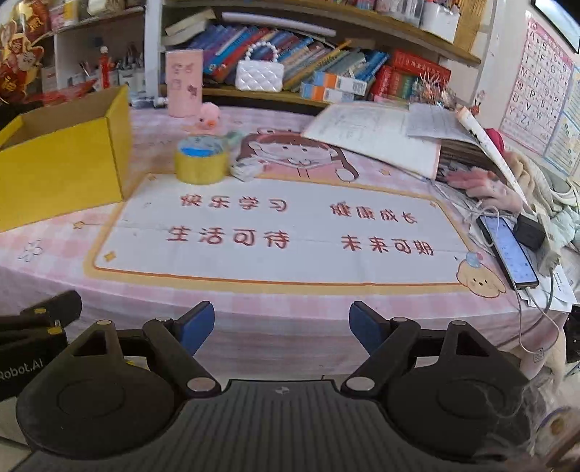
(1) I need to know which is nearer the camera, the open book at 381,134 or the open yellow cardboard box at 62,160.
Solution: open yellow cardboard box
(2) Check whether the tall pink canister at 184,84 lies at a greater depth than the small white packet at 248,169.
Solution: Yes
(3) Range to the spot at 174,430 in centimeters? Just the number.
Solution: 4.0
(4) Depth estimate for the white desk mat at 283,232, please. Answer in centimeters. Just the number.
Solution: 31.1
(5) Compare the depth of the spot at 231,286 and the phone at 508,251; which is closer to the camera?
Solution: spot at 231,286
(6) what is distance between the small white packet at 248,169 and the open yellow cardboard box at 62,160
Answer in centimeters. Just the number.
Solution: 25.9
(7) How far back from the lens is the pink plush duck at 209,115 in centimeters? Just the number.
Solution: 38.2
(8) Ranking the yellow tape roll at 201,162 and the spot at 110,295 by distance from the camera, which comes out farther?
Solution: yellow tape roll at 201,162
